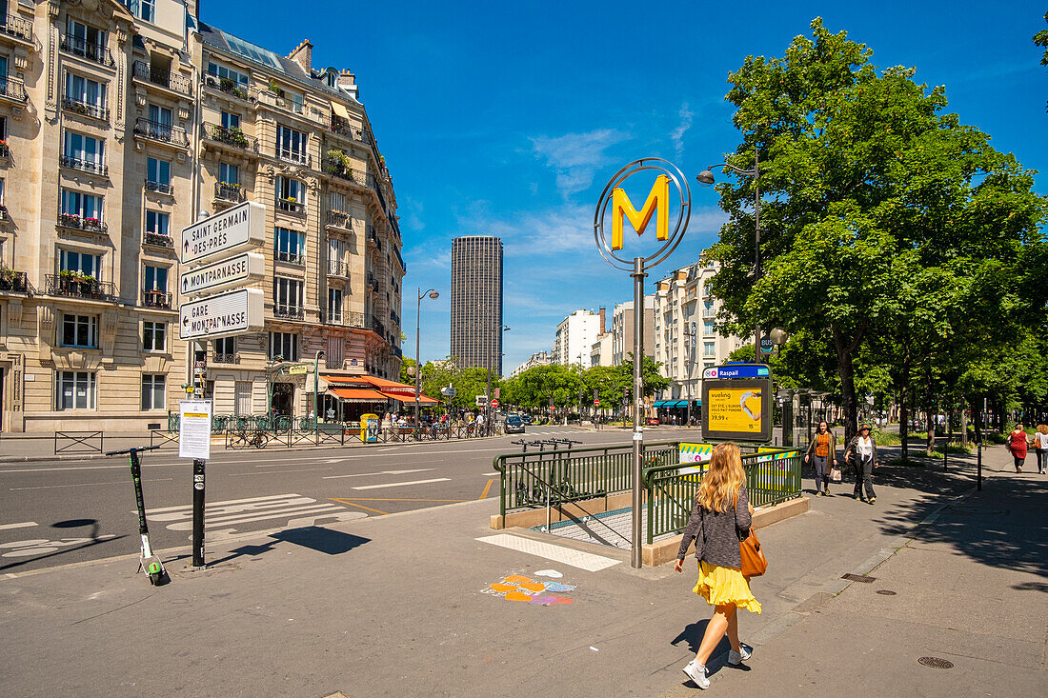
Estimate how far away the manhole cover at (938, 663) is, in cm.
494.9
